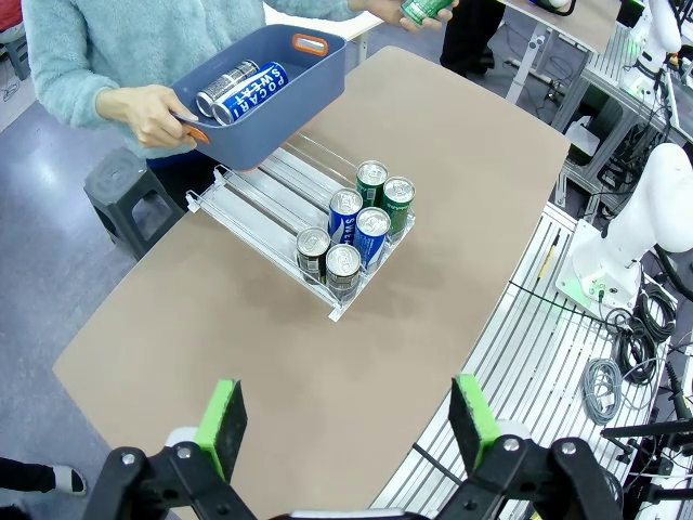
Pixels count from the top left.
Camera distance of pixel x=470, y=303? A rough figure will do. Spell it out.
Sixty-nine centimetres.
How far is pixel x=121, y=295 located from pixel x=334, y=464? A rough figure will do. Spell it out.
Forty-nine centimetres.
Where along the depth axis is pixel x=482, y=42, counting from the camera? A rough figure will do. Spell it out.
Two hundred five centimetres.
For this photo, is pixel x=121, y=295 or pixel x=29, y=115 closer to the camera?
Pixel x=121, y=295.
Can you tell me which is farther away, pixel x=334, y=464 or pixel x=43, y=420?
Pixel x=43, y=420.
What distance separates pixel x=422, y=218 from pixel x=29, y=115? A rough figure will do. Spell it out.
Three hundred six centimetres.
